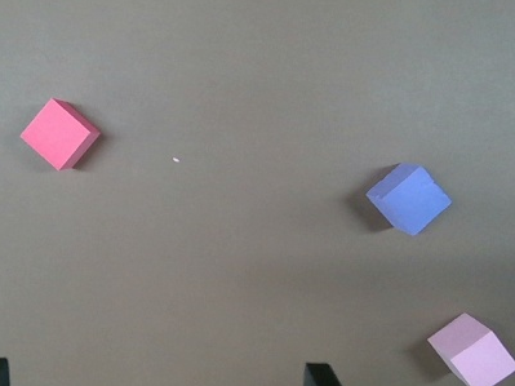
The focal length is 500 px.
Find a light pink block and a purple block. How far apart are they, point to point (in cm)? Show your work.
Light pink block: pixel (466, 345), depth ~ 59.9 cm
Purple block: pixel (407, 196), depth ~ 58.1 cm
Difference in the image plane ~ 19.7 cm
Depth difference = 59.9 - 58.1 = 1.8 cm
Straight-line distance = sqrt(difference in the image plane**2 + depth difference**2) = sqrt(19.7**2 + 1.8**2) = 19.8 cm
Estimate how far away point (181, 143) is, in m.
0.638
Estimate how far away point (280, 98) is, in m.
0.629
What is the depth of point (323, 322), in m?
0.658
